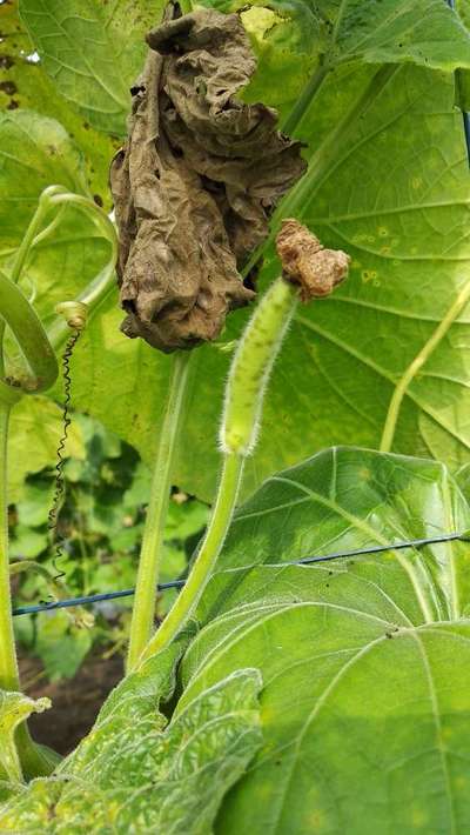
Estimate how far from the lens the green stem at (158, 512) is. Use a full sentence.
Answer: Along the camera's viewing axis, the green stem at (158, 512) is 48.5 centimeters out.
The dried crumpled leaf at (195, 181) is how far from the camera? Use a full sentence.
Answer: The camera sees the dried crumpled leaf at (195, 181) at a depth of 46.6 centimeters.
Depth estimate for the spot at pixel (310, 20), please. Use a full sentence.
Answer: Judging by eye, the spot at pixel (310, 20) is 48.4 centimeters from the camera.
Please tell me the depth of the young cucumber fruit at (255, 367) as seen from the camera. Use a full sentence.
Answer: From the viewpoint of this photo, the young cucumber fruit at (255, 367) is 43.1 centimeters away.
